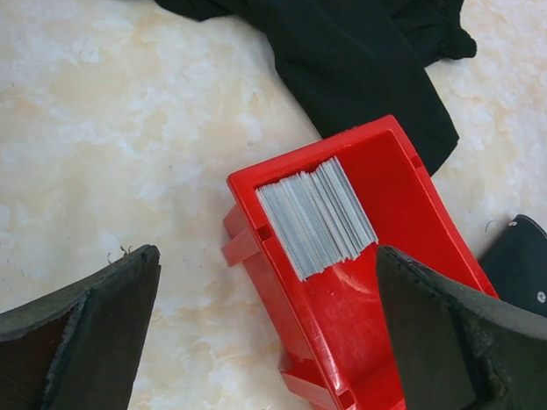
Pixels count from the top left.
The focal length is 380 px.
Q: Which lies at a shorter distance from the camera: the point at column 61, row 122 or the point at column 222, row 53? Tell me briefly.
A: It looks like the point at column 61, row 122 is nearer.
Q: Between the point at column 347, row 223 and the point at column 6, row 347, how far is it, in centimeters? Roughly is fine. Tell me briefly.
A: They're about 17 centimetres apart.
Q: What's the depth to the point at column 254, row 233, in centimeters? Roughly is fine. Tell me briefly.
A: Estimated at 19 centimetres.
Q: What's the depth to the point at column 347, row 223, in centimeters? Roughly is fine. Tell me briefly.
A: About 21 centimetres from the camera.
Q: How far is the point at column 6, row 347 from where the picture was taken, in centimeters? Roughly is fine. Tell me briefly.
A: It's 6 centimetres away.
